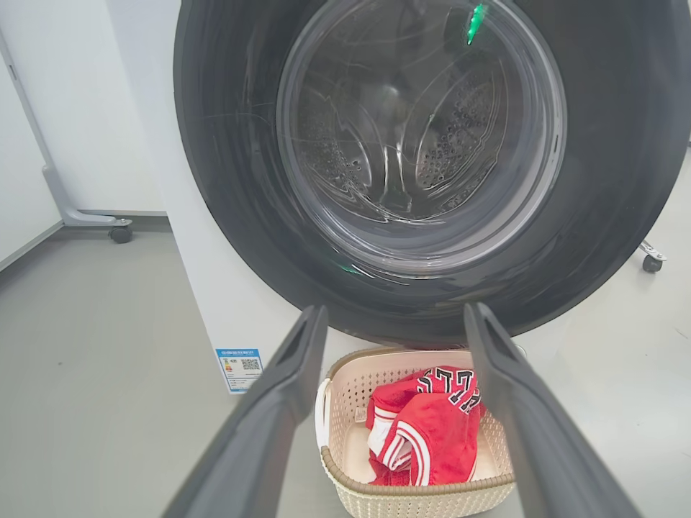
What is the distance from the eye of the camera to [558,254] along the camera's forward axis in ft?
1.193

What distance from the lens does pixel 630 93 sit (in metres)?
0.282

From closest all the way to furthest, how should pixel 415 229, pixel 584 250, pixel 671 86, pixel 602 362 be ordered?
pixel 671 86
pixel 584 250
pixel 415 229
pixel 602 362

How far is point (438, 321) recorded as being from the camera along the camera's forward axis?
421 millimetres

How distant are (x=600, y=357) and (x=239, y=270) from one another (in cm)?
72.4

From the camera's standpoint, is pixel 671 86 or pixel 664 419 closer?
pixel 671 86

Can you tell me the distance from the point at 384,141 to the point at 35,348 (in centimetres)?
79.1

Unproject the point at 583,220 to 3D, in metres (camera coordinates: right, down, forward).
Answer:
(0.254, -0.041, 0.347)

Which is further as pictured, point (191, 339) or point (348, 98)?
point (191, 339)

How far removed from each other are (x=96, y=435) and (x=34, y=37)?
2.777ft

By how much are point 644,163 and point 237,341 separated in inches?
21.77

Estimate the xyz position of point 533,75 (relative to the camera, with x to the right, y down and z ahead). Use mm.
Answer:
(196, -193, 341)

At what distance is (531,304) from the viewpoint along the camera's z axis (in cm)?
37.7

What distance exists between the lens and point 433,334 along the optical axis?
1.382ft

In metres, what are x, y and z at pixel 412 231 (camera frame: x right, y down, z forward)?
(0.093, -0.037, 0.474)

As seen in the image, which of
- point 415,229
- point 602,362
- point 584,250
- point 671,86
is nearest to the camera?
point 671,86

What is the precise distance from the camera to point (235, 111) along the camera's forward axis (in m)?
0.362

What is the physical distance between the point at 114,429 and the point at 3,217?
58.9cm

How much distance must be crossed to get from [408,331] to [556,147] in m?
0.269

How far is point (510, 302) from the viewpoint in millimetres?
387

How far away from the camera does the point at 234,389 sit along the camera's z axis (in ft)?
2.037

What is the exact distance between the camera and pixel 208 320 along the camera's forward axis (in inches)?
20.96

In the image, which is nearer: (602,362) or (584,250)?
(584,250)
